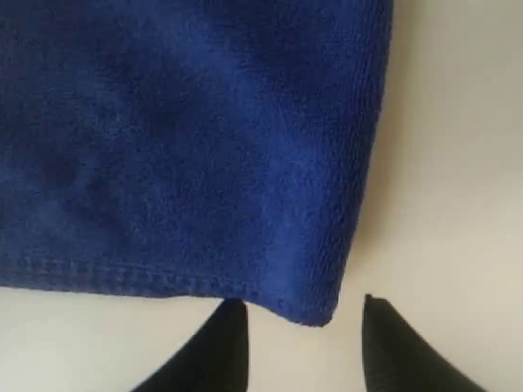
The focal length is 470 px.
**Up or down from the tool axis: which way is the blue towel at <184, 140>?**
up

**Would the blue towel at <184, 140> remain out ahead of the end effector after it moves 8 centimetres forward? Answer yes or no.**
no

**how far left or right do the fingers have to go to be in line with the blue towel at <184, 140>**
left by 36 millimetres

